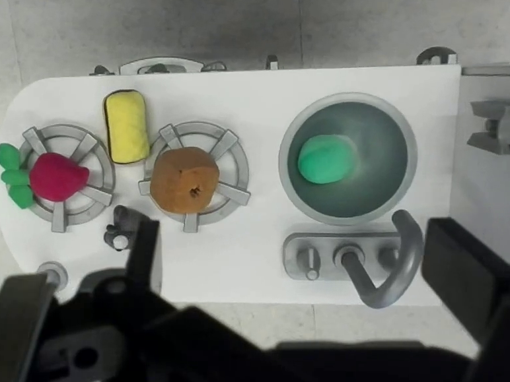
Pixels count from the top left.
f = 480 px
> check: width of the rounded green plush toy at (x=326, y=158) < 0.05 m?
no
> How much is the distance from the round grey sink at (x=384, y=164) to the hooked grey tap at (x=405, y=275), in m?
Roughly 0.236 m.
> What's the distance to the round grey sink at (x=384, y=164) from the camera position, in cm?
It's 59.7 cm away.
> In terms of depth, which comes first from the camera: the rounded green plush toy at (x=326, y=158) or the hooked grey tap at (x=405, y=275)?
the hooked grey tap
